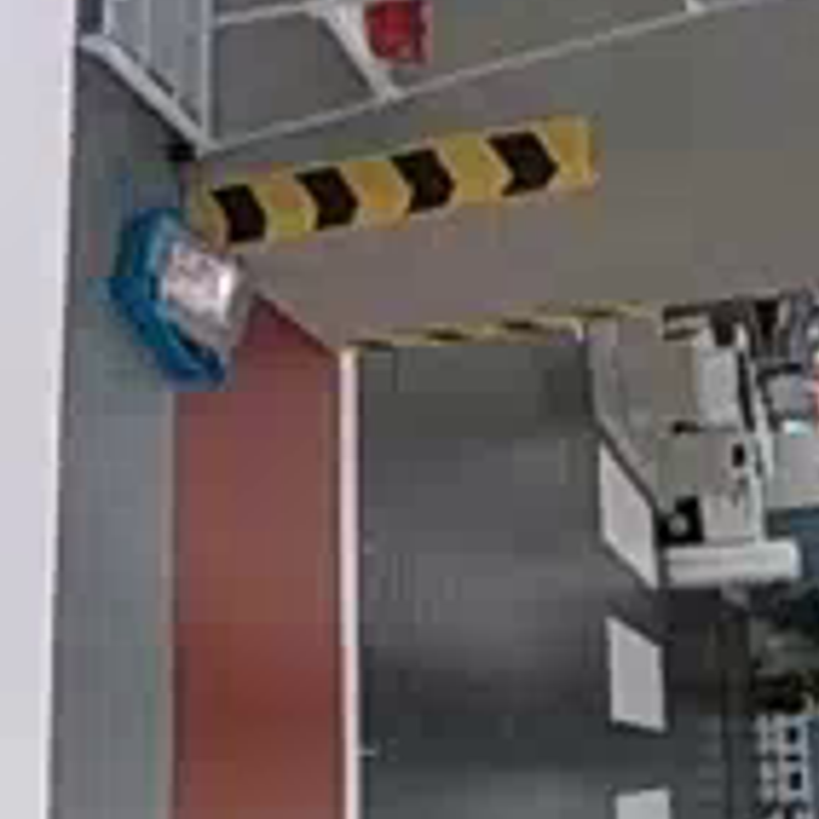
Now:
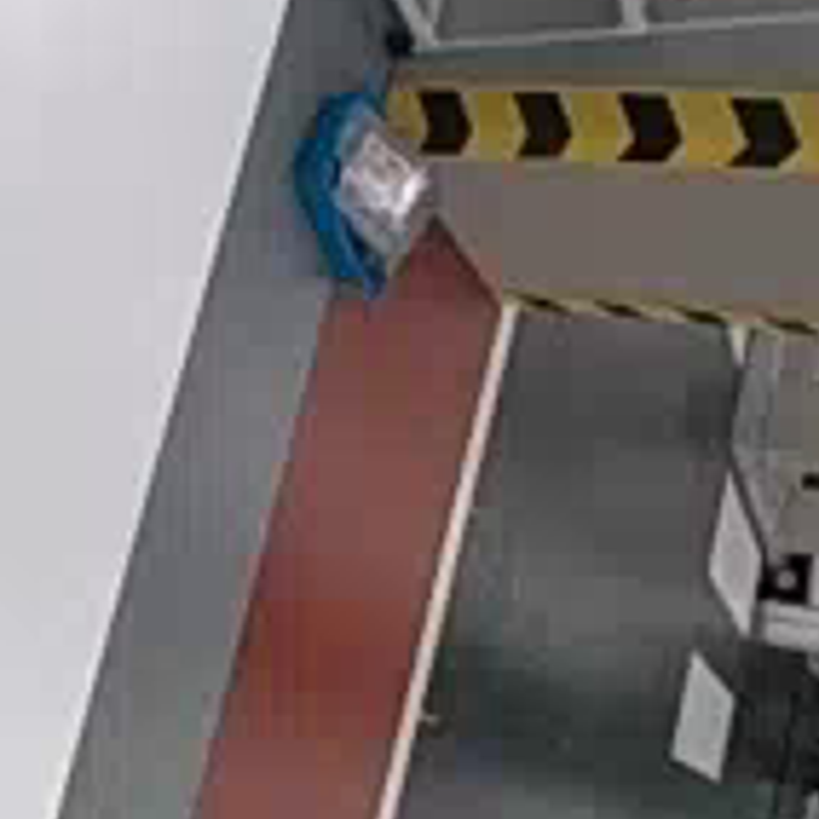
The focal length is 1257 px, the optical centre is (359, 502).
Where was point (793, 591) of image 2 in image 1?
[688, 533]
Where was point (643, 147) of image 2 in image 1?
[423, 197]
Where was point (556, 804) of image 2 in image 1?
[513, 795]
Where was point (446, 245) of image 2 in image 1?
[273, 316]
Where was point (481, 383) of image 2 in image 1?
[339, 430]
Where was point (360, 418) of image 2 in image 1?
[233, 497]
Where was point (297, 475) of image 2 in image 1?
[187, 567]
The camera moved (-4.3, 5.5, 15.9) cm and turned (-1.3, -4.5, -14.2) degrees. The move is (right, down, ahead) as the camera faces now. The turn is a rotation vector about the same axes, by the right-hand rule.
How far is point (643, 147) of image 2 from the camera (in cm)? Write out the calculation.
In image 1: (423, 197)
Lens distortion: small
Without the rotation = (423, 197) rotated by (1.3, 4.5, 14.2) degrees = (600, 202)
Parallax in y = 202 - 147 = 55 px
Pixels from centre = 202 - 502 = -300 px
Depth = (focal length * move down - pixels from centre * move ahead) / parallax = (1257 * 5.5 - (-300) * 15.9) / 55 = (6913.5 - (-4770)) / 55 = 11683.5 / 55 = 212.4 cm
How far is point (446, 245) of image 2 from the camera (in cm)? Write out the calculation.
In image 1: (273, 316)
Lens distortion: small
Without the rotation = (273, 316) rotated by (1.3, 4.5, 14.2) degrees = (423, 284)
Parallax in y = 284 - 245 = 39 px
Pixels from centre = 284 - 502 = -218 px
Depth = (focal length * move down - pixels from centre * move ahead) / parallax = (1257 * 5.5 - (-218) * 15.9) / 39 = (6913.5 - (-3466.2)) / 39 = 10379.7 / 39 = 266.1 cm
